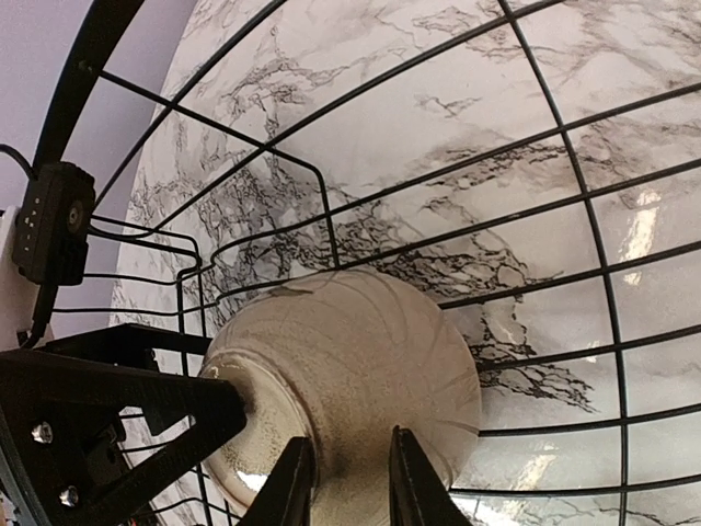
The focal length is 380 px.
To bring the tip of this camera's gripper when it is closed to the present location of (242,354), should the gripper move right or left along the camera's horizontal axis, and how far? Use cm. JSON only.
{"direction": "left", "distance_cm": 3.1}

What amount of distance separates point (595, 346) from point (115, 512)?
6.99 inches

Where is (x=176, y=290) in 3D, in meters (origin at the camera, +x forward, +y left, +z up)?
(0.338, 0.157, -0.029)

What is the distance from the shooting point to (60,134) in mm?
136

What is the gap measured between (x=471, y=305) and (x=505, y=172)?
61 millimetres

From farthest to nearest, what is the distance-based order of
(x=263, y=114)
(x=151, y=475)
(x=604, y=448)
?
(x=263, y=114)
(x=604, y=448)
(x=151, y=475)

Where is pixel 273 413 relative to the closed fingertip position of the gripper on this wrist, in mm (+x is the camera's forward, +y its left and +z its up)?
(7, 21, 8)

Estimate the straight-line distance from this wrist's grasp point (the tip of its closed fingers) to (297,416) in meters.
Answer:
0.016

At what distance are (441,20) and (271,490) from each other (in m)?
0.225

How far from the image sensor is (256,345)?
0.109 meters

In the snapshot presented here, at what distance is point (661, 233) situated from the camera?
10.8 cm

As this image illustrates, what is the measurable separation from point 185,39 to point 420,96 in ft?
1.318

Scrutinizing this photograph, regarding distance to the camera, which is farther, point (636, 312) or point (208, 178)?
point (208, 178)

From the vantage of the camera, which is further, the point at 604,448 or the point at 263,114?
the point at 263,114

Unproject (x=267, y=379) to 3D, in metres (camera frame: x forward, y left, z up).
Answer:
(0.102, 0.021, -0.034)

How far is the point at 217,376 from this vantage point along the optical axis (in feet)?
0.376

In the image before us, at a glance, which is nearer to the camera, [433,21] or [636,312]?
[636,312]

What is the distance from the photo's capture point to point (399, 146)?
0.628 ft

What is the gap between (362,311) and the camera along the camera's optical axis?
119mm

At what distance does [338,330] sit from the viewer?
111mm

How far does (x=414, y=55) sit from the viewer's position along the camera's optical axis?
0.620ft

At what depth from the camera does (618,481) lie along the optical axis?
0.106 meters

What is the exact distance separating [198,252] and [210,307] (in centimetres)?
5.4

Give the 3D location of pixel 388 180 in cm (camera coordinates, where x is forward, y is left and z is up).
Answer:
(19.5, -2.5, 4.2)

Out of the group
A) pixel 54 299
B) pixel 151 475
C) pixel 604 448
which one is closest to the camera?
pixel 151 475

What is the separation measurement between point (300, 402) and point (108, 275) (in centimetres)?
50.1

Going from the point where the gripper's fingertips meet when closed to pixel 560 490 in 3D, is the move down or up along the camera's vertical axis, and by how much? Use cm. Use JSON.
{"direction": "down", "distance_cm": 4.6}
